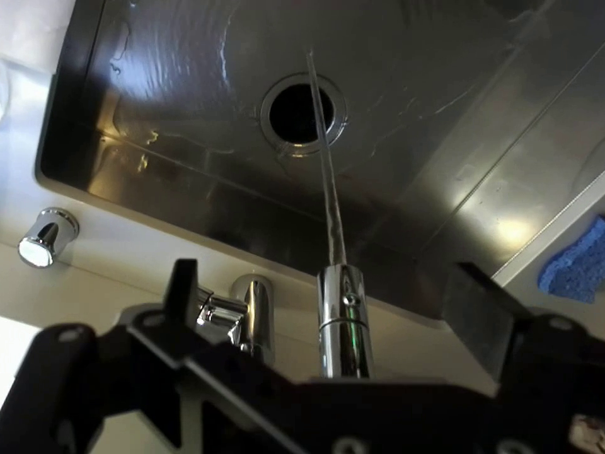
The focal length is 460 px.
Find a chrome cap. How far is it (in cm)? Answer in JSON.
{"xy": [47, 237], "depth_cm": 49.0}
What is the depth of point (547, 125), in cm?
61.0
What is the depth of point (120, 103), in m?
0.629
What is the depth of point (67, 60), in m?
0.564
